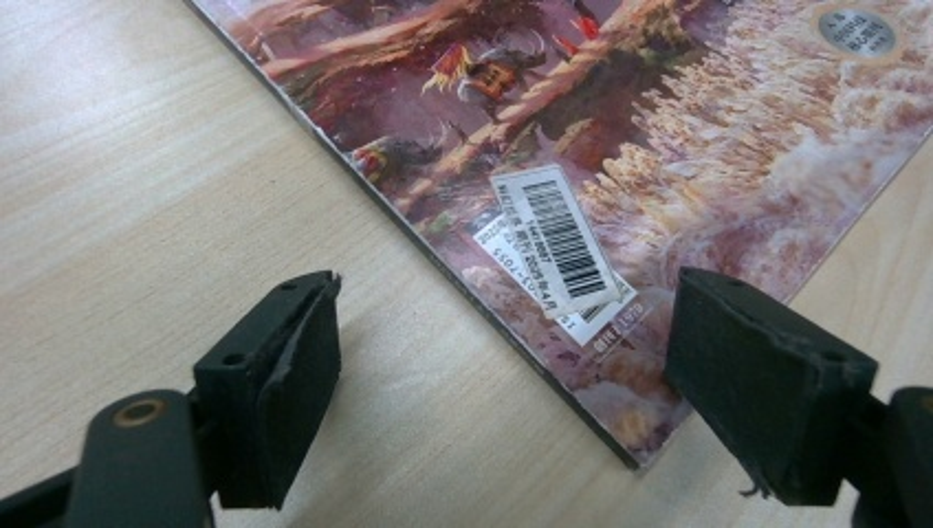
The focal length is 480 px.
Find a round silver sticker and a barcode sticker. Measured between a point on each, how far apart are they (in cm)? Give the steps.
Round silver sticker: pixel (857, 29), depth ≈ 16.1 cm
Barcode sticker: pixel (575, 284), depth ≈ 11.0 cm
Gap in the image plane ≈ 13.7 cm
Depth gap = 16.1 - 11.0 = 5.1 cm
Total distance = √(gap in the image plane² + depth gap²) = √(13.7² + 5.1²) = 14.6 cm
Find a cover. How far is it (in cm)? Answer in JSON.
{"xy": [595, 144], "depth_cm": 12.9}
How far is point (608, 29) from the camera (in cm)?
15.2
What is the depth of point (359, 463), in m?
0.096
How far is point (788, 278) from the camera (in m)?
0.114
